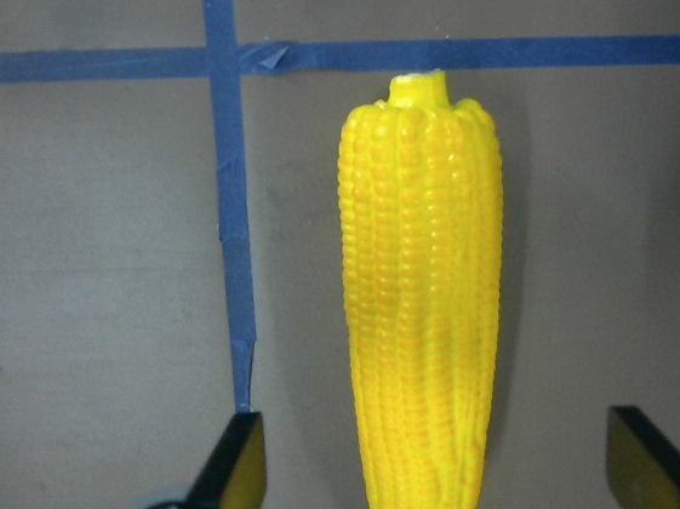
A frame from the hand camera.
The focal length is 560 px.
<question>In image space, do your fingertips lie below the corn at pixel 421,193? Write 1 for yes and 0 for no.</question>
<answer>1</answer>
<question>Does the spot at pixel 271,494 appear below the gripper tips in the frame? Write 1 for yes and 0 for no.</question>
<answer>1</answer>
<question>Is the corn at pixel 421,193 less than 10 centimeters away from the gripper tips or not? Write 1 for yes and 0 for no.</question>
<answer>1</answer>
